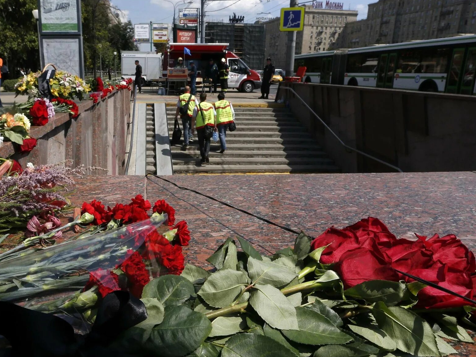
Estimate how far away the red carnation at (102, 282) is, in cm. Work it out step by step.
Endpoints: (86, 287), (120, 288)
True size ≈ 8.5 cm
Size in pixels = √((120 - 86)² + (288 - 287)²) = 34 px
Focal length ≈ 410 px
Distance from the camera = focal length · true size / size in pixels = 410 · 8.5 / 34 = 102.5 cm
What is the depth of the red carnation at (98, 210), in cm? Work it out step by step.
Endpoints: (84, 202), (107, 222)
True size ≈ 12.8 cm
Size in pixels = √((107 - 84)² + (222 - 202)²) = 30 px
Distance from the camera = focal length · true size / size in pixels = 410 · 12.8 / 30 = 174.9 cm
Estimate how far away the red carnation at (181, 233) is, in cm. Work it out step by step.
Endpoints: (183, 220), (182, 246)
True size ≈ 10.1 cm
Size in pixels = √((183 - 182)² + (246 - 220)²) = 26 px
Distance from the camera = focal length · true size / size in pixels = 410 · 10.1 / 26 = 159.3 cm
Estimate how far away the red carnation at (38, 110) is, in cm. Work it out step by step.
Endpoints: (38, 99), (38, 125)
True size ≈ 26.5 cm
Size in pixels = 125 - 99 = 26 px
Distance from the camera = focal length · true size / size in pixels = 410 · 26.5 / 26 = 417.9 cm
